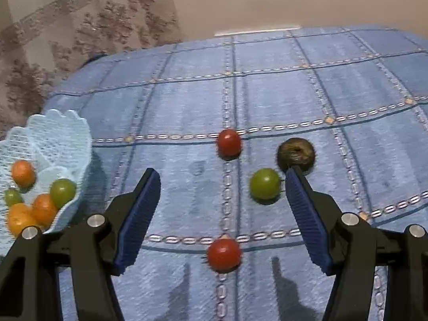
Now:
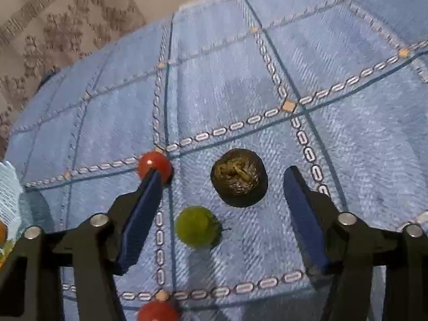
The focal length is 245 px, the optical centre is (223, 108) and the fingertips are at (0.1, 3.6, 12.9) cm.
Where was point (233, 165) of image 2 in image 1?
[298, 144]
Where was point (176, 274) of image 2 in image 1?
[240, 221]
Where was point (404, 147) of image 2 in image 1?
[404, 157]
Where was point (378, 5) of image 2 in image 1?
[397, 67]
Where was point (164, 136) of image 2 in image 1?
[234, 124]
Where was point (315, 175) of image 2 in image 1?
[345, 164]
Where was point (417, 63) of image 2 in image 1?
[417, 109]
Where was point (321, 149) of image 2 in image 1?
[350, 149]
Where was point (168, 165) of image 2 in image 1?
[239, 143]
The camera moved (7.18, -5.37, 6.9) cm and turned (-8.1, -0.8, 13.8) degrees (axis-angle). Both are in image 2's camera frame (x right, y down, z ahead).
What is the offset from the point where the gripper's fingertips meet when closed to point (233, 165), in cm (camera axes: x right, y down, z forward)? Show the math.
Match in image 1: (298, 144)
Lens distortion: small
With the camera's turn undone = (298, 144) rotated by (8.1, 0.8, -13.8) degrees = (304, 90)
Disparity in y = 90 − 165 = -75 px
Pixels from centre = 90 − 108 = -18 px
Depth = (focal length × move down − pixels from centre × move ahead) / disparity = (245 × (-5.37) − (-18) × 6.9) / (-75) = (-1315.65 − (-124.2)) / (-75) = -1191.45 / (-75) = 15.9 cm
Right of the camera = (x − centre x) × depth / focal length = (233 − 223) × 15.9 / 245 = 0.6 cm
Down from the camera = (y − centre y) × depth / focal length = (165 − 108) × 15.9 / 245 = 3.7 cm
Offset = (right, down, depth) − fingertips = (0.6, 3.7, 15.9) − (0.1, 3.6, 12.9) = (0.5, 0.1, 3.0) cm
Between the fingers? no
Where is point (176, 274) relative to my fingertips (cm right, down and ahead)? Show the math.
Match in image 1: (240, 221)
Lens distortion: too large to triangulate
Depth ≈ 14.3 cm
Right of the camera ≈ -3.3 cm
Down from the camera ≈ 11.8 cm
Offset = (right, down, depth) − fingertips = (-3.3, 11.8, 14.3) − (0.1, 3.6, 12.9) = (-3.4, 8.2, 1.4) cm
Between the fingers? no
